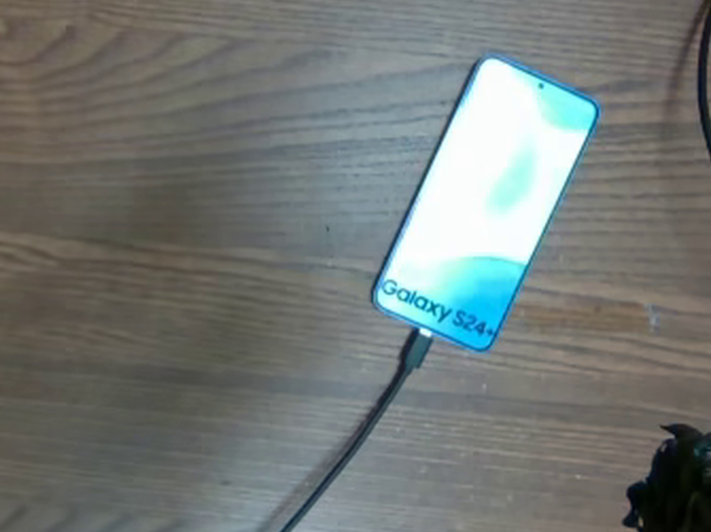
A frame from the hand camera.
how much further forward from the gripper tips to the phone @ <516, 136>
30.7 cm.
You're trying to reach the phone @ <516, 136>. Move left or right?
Right.
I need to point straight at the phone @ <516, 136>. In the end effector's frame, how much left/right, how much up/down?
Right by 13.9 cm / down by 4.4 cm.
